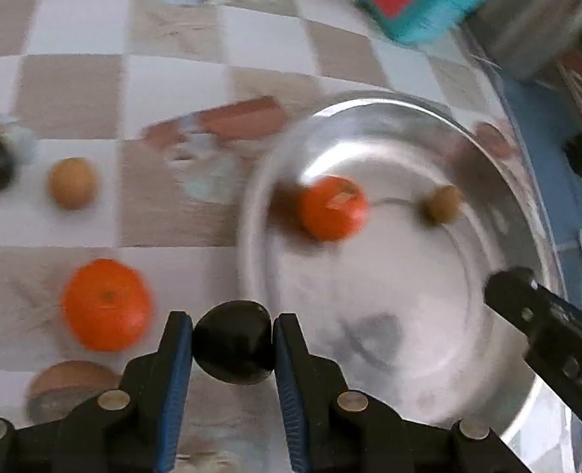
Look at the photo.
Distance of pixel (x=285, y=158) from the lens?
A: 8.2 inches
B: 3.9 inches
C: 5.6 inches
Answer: A: 8.2 inches
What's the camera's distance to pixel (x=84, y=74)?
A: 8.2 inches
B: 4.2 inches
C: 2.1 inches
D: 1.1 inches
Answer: A: 8.2 inches
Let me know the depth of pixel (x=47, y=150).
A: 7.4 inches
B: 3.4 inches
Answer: A: 7.4 inches
